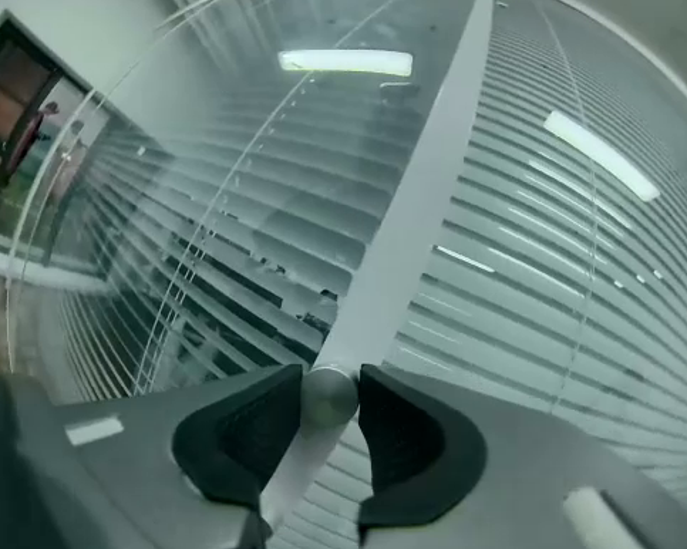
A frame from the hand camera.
Prompt: What's the distance to the spot at (316, 376) from the camera position (cm)? No need to be exact.
Response: Approx. 11cm

Prompt: closer one? the spot at (427, 94) / the spot at (454, 309)
Response: The spot at (454, 309)

Prompt: Can you see whether the spot at (295, 195) or the spot at (518, 288) is farther from the camera?
Response: The spot at (295, 195)

Prompt: If I'm looking through this camera, how far away is the spot at (377, 309) (cm)? No need to be exact.
Response: Approx. 13cm

